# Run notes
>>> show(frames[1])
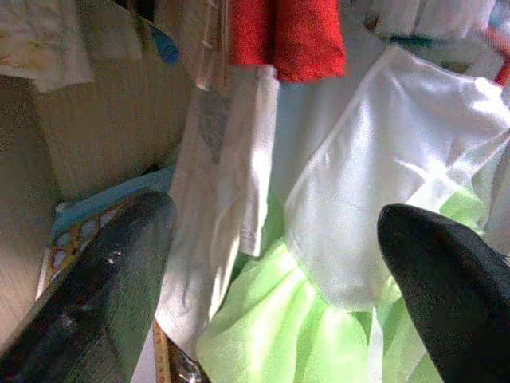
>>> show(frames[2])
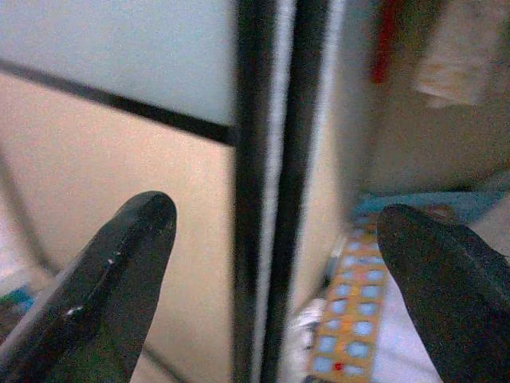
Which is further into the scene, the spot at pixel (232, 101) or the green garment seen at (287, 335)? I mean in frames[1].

The green garment seen at (287, 335).

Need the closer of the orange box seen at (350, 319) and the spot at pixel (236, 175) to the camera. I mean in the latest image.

The spot at pixel (236, 175).

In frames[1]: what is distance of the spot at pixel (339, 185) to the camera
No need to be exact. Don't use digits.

Three hundred thirty millimetres.

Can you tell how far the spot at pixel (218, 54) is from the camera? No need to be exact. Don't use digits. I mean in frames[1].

One hundred fifty-one millimetres.

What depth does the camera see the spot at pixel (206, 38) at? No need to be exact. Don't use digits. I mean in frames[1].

One hundred forty-nine millimetres.

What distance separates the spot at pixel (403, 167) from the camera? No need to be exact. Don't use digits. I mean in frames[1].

Two hundred eighty-one millimetres.

